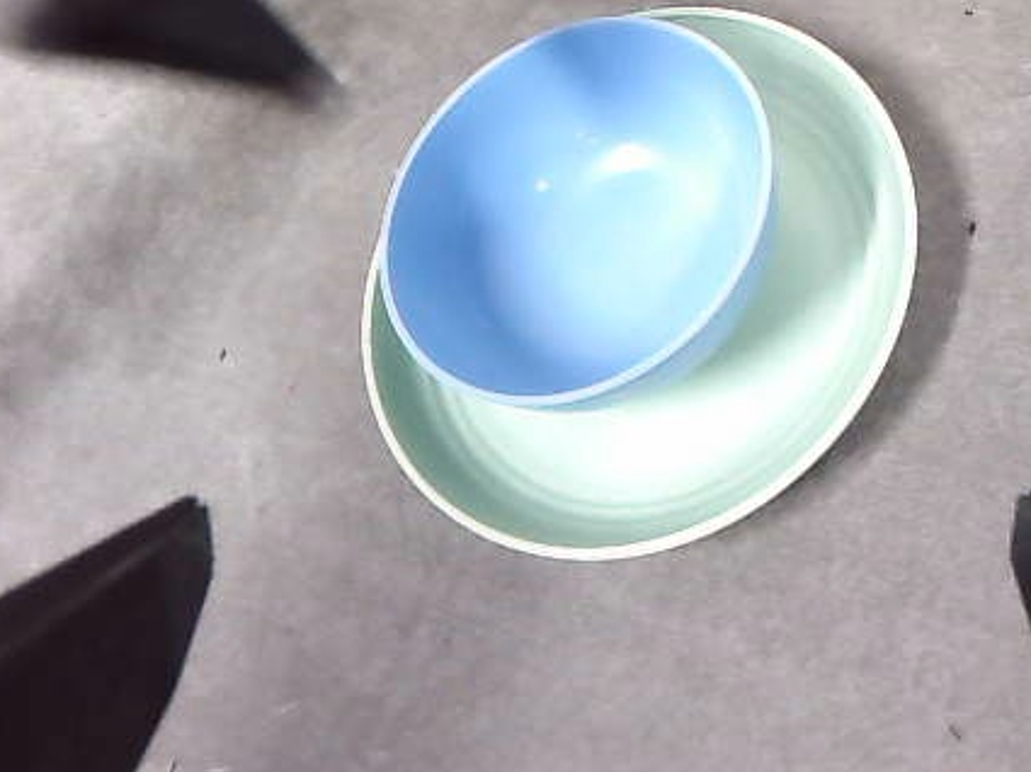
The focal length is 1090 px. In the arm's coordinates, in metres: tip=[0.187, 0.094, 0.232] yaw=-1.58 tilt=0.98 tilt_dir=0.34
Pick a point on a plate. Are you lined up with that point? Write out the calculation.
Plate: at (835, 234)
Where the gripper would land if lowered vertically: (973, 746)
Offset right in the picture: about -0.018 m
Offset up in the picture: about 0.157 m
Picture right, in the arm's axes = (cos(yaw), sin(yaw)) = (cos(-1.58), sin(-1.58)) = (-0.009, -1.000)
Picture up, in the arm's axes = (-sin(yaw), cos(yaw)) = (1.000, -0.009)
Move = offset right * picture right + offset up * picture up = -0.018 * (-0.009, -1.000) + 0.157 * (1.000, -0.009) = (0.157, 0.017) m
New position = tip + move = (0.187, 0.094) + (0.157, 0.017) = (0.344, 0.111) m
Distance to move = sqrt(0.157^2 + 0.017^2) = 0.158 m
Lined up (within 0.02 m)? 0.158 >= 0.02, so no
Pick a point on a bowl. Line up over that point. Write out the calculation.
Bowl: at (573, 207)
Where the gripper would land if lowered vertically: (973, 746)
Offset right in the picture: about -0.113 m
Offset up in the picture: about 0.186 m
Picture right, in the arm's axes = (cos(yaw), sin(yaw)) = (cos(-1.58), sin(-1.58)) = (-0.009, -1.000)
Picture up, in the arm's axes = (-sin(yaw), cos(yaw)) = (1.000, -0.009)
Move = offset right * picture right + offset up * picture up = -0.113 * (-0.009, -1.000) + 0.186 * (1.000, -0.009) = (0.187, 0.111) m
New position = tip + move = (0.187, 0.094) + (0.187, 0.111) = (0.374, 0.205) m
Distance to move = sqrt(0.187^2 + 0.111^2) = 0.217 m
Lined up already (within 0.02 m)? 0.217 >= 0.02, so no
